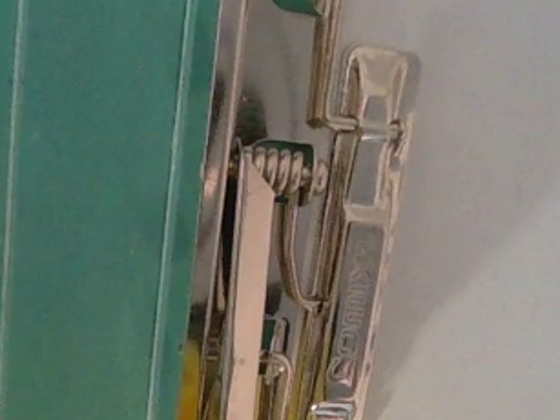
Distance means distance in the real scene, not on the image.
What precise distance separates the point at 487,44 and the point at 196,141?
4.2 cm

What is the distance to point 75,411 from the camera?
0.09 m

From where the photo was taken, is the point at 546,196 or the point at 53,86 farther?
the point at 546,196

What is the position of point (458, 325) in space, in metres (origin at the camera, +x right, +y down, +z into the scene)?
(0.026, 0.017, 0.105)

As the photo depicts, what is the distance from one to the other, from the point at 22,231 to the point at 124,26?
2.8cm

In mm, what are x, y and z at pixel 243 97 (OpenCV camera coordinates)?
(-5, -13, 89)

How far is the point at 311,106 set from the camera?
89 mm

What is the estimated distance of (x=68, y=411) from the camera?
90 mm

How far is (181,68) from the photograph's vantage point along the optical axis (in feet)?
0.30

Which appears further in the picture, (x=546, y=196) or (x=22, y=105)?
(x=546, y=196)

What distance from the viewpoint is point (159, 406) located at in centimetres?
9.3

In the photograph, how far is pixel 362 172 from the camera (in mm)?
88

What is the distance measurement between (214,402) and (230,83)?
1.50 inches

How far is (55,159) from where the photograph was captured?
0.09 meters

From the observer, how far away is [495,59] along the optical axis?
0.337 feet

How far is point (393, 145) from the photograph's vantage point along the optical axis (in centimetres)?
8.9

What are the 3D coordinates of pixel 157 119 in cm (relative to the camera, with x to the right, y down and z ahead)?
(-1.5, -1.1, 9.0)

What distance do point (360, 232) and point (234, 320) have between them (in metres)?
0.02

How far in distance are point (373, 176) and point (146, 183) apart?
2.8cm

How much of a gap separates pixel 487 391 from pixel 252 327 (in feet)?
0.14
